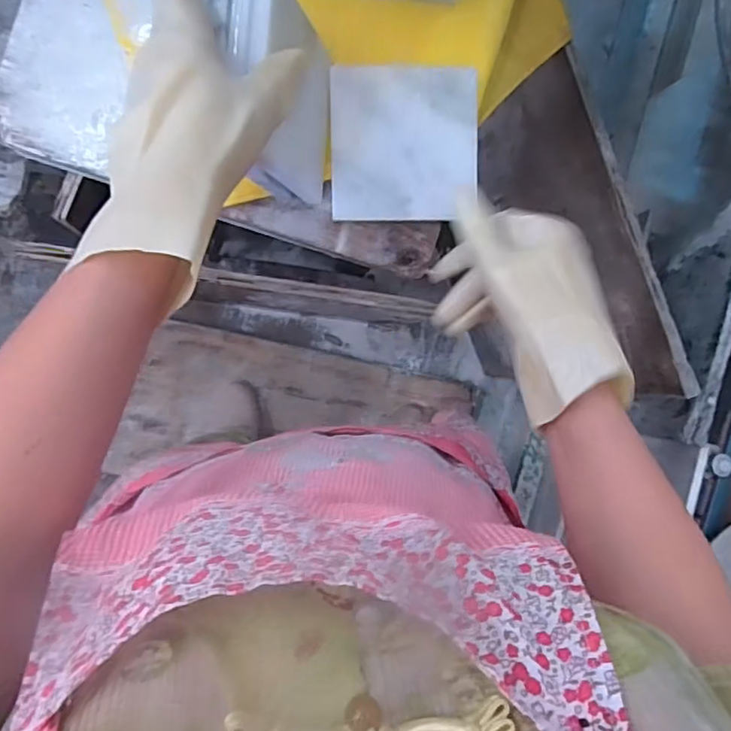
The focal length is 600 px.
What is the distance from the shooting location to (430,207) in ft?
1.36

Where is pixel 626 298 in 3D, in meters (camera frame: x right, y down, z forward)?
(0.298, -0.077, 0.681)

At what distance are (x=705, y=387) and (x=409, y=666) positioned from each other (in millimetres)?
613

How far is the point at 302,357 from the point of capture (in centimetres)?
117.4

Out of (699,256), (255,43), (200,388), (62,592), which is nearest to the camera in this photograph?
(62,592)

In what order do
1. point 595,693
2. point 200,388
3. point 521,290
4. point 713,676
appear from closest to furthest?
point 595,693
point 713,676
point 521,290
point 200,388

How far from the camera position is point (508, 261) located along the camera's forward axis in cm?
36.5

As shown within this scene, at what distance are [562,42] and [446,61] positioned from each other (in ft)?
0.79

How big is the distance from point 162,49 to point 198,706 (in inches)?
10.80

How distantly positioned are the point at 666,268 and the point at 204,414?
811 mm

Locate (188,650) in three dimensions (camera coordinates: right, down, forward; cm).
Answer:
(-4.8, 7.8, 16.3)

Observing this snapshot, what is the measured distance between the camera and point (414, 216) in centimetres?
41.5

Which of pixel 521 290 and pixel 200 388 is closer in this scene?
pixel 521 290

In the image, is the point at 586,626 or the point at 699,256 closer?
the point at 586,626

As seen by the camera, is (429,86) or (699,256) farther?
(699,256)

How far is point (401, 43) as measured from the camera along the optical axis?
42.6 centimetres

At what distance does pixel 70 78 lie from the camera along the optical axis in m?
0.39

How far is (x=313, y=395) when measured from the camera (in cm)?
119.2

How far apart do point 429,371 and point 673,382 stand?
2.007 feet

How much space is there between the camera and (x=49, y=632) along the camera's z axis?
19.2 centimetres

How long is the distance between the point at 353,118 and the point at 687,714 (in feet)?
1.20

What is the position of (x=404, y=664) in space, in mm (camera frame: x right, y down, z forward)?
(12, 92, 183)

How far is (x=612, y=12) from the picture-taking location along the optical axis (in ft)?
3.93
